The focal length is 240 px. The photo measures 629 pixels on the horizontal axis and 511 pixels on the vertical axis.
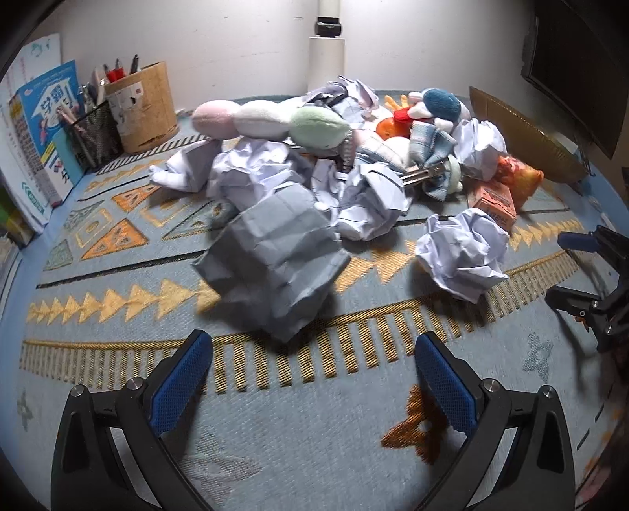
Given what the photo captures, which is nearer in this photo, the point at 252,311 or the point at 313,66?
the point at 252,311

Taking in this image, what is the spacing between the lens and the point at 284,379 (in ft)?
0.42

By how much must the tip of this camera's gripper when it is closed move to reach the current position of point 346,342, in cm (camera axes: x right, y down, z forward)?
(1.9, 1.3, 1.1)

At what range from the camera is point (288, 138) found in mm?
183

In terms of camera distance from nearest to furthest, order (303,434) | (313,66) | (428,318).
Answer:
(303,434) < (428,318) < (313,66)

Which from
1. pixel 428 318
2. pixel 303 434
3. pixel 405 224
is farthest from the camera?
pixel 405 224

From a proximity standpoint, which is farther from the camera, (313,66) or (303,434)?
(313,66)

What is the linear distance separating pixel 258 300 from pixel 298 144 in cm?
13.4

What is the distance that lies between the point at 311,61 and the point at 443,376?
414 mm

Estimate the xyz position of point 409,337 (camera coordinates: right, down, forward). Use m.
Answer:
(0.060, 0.047, 0.142)

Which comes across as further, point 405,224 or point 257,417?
point 405,224

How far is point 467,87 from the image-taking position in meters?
0.38

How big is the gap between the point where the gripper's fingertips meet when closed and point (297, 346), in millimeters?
20

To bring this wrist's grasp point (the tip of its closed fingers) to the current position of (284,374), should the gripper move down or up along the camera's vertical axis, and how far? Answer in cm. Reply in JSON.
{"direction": "down", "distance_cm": 2.9}

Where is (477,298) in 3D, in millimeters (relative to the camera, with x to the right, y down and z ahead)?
(108, 23, 135)

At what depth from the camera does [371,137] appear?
216 millimetres

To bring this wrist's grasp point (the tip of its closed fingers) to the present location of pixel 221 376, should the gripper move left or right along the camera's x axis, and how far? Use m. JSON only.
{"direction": "left", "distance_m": 0.056}

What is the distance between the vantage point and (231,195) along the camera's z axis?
0.17 m

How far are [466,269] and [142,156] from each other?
0.45 m

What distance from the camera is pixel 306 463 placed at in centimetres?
9.8

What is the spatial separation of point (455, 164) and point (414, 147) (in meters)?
0.05

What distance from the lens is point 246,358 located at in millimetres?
134

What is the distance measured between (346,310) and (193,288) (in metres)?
0.11

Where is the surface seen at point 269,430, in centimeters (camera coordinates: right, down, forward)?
(-2.5, 9.1, 10.9)

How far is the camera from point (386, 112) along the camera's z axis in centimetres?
31.8

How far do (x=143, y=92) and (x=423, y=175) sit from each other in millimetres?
408

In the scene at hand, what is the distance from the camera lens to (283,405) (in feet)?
0.39
